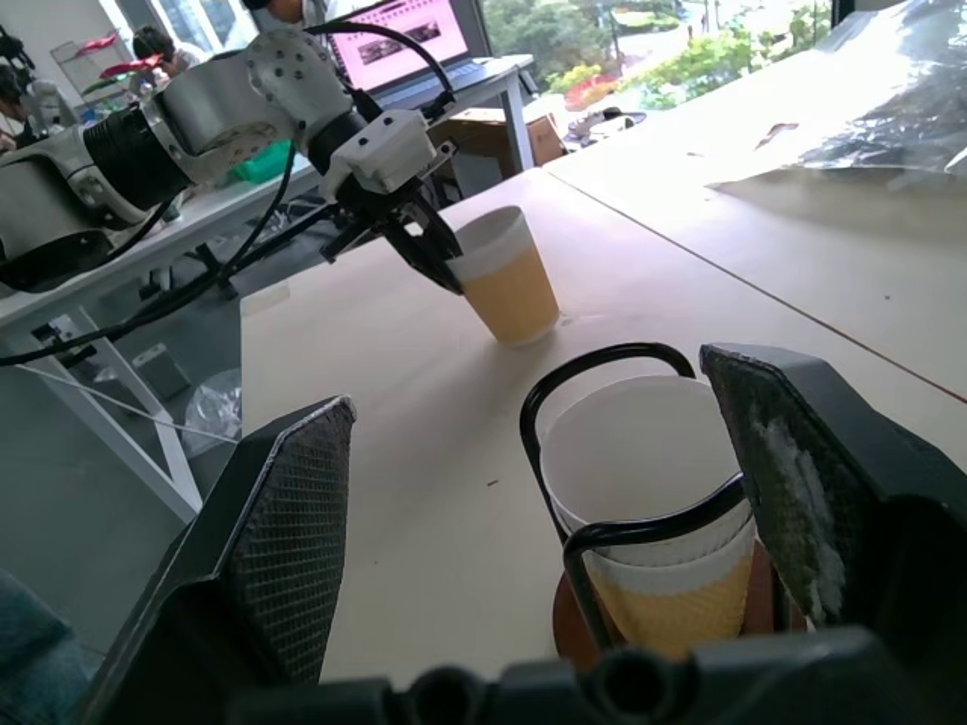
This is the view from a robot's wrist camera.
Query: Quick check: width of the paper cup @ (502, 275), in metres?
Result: roughly 0.059 metres
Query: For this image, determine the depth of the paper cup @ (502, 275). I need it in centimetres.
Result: roughly 41.4 centimetres
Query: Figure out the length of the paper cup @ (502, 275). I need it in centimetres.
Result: roughly 9.8 centimetres
